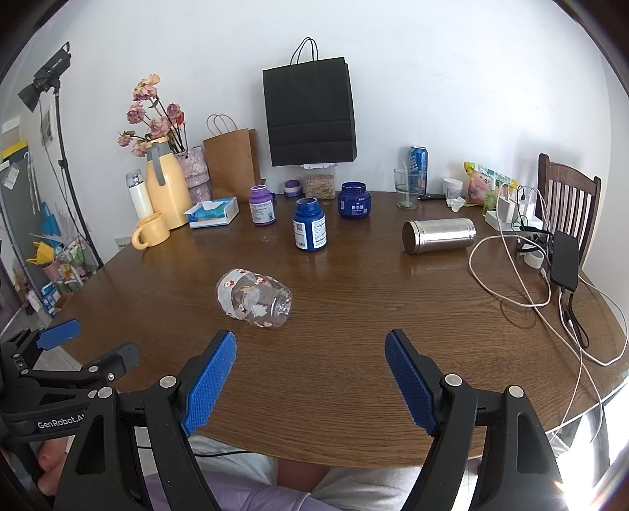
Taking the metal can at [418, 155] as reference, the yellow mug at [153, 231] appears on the left side in the photo.
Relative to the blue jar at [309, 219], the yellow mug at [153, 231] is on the left in the image.
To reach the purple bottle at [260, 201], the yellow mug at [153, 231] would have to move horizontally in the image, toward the right.
